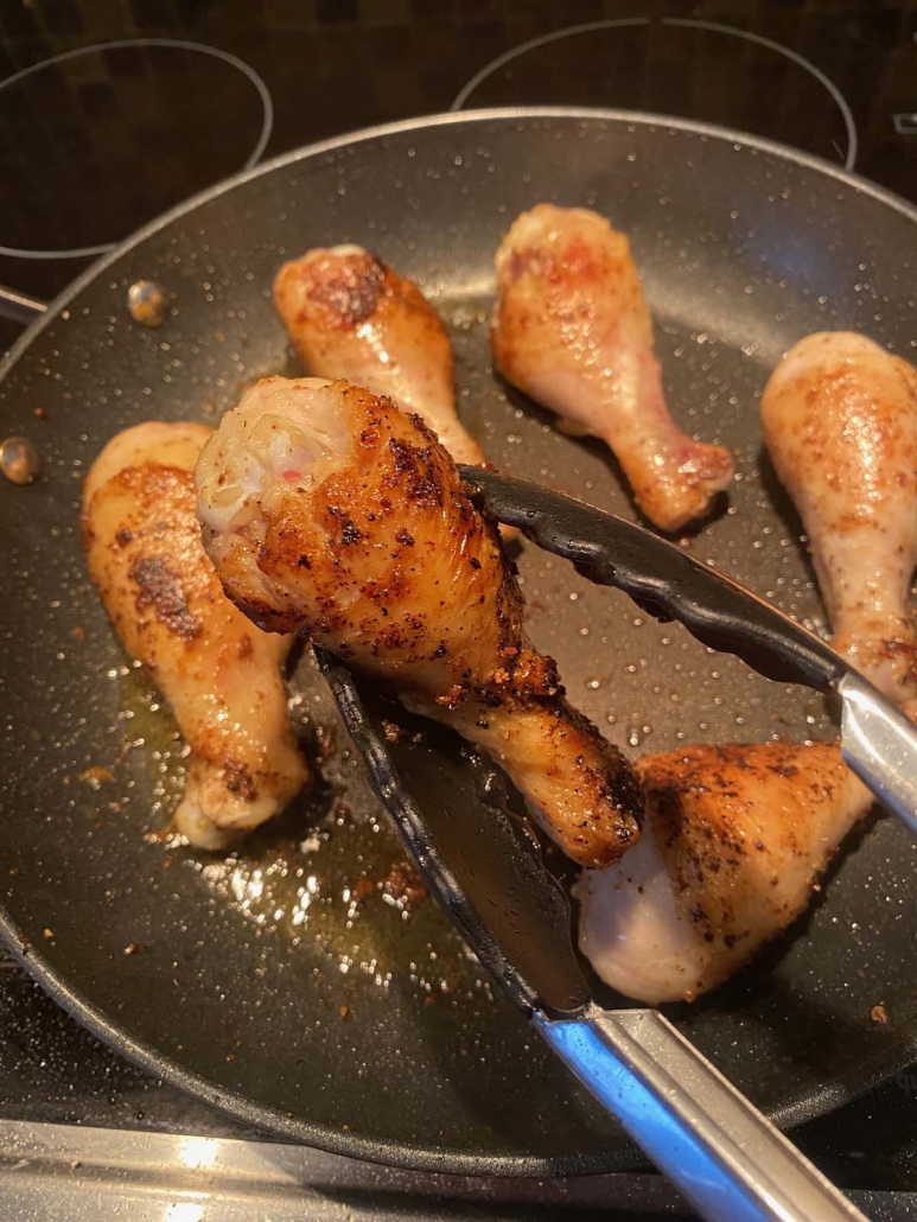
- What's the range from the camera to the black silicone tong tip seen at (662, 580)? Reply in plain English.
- It's roughly 256mm from the lens.
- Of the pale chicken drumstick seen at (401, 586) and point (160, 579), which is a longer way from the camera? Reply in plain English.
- Point (160, 579) is further away.
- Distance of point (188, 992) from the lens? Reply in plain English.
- Its depth is about 315mm.
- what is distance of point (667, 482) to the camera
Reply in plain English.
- The camera is 360mm from point (667, 482).
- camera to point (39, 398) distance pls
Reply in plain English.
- Estimated at 386mm.
